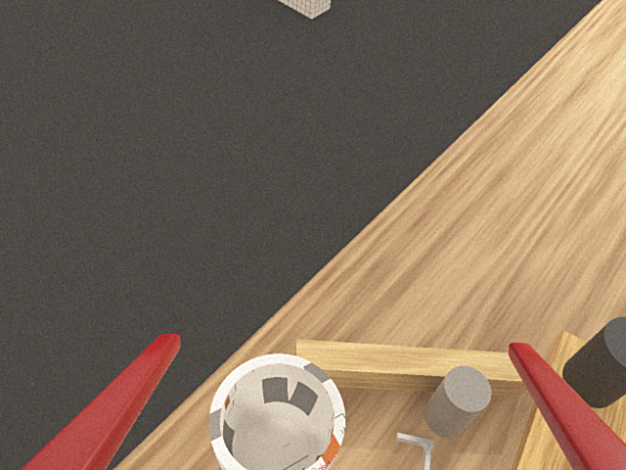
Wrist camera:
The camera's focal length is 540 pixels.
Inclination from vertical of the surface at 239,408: 8°
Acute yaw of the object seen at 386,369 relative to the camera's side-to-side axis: 2°
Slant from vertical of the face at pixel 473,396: 90°
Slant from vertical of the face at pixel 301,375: 1°
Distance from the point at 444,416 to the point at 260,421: 10.1 cm
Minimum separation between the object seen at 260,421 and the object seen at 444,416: 5.9 cm
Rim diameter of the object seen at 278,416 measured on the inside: 5.2 cm
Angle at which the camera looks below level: 53°
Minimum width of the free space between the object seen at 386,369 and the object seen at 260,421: 1.4 cm
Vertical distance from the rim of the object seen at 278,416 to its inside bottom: 5.5 cm
